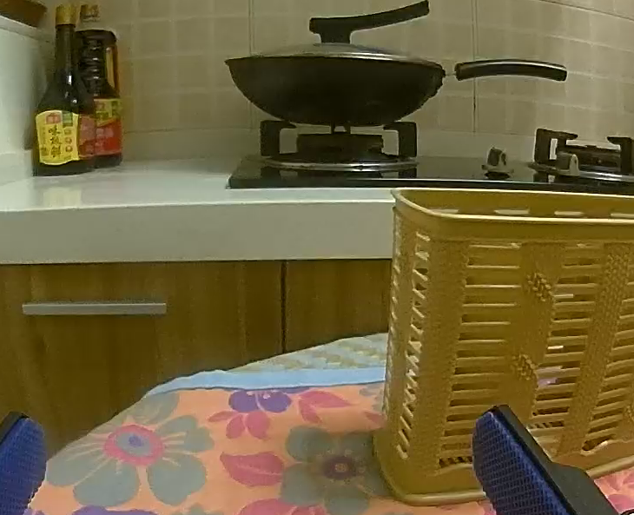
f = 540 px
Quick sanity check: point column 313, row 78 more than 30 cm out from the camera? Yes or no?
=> yes
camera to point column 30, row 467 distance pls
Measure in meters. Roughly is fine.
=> 0.09
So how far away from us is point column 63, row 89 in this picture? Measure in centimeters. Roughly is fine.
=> 73
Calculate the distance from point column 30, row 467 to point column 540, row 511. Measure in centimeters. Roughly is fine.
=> 10
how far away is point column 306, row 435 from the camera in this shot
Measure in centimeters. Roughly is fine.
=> 30
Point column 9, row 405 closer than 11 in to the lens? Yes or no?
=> no
